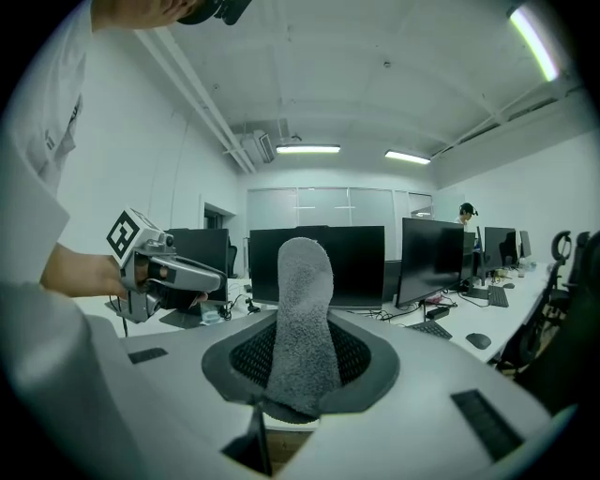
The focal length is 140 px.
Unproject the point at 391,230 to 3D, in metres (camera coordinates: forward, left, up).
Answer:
(3.099, -2.204, 0.199)

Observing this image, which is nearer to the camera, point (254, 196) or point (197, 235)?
point (197, 235)

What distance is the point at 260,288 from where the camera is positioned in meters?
0.590

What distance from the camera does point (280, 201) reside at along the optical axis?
124.80 inches

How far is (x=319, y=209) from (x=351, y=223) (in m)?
0.796

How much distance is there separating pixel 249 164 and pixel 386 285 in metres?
3.258

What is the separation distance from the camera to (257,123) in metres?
2.408

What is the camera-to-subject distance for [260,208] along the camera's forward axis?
318.4 cm

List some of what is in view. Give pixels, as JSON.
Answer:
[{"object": "grey cloth", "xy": [302, 320]}]

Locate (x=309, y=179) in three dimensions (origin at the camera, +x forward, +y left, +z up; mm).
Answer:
(3157, -215, 1373)

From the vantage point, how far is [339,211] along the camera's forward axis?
3.127 metres

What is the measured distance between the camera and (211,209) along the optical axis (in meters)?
2.464

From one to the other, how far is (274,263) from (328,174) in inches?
123.22

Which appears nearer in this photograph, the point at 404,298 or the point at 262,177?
the point at 404,298

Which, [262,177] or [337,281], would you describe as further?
[262,177]

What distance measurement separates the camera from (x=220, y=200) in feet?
8.129

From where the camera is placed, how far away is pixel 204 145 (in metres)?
1.818

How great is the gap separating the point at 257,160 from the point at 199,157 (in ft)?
5.117
